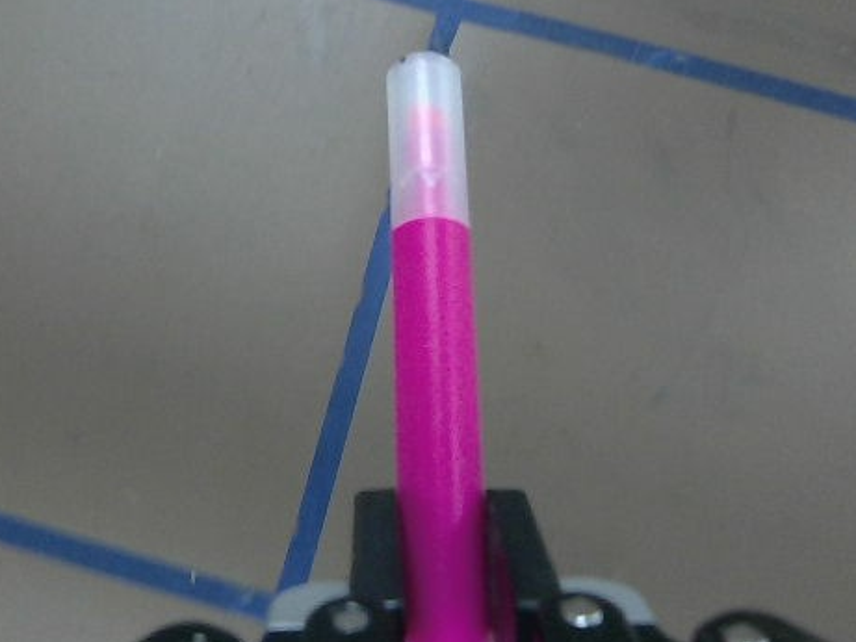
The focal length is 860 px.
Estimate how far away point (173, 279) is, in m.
0.33
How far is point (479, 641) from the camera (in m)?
0.15
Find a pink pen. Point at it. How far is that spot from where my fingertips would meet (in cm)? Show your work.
Where the fingertips would meet: pixel (440, 548), depth ≈ 16.0 cm
Pink pen: pixel (440, 479), depth ≈ 15.1 cm
Forward = object depth - fingertip depth = 15.1 - 16.0 = -0.9 cm
Right of the fingertips ≈ -0.1 cm
Down from the fingertips ≈ -1.5 cm
Total distance = sqrt(forward^2 + right^2 + down^2) = sqrt((-0.9)^2 + (-0.1)^2 + (-1.5)^2) = 1.8 cm
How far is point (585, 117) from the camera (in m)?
0.34
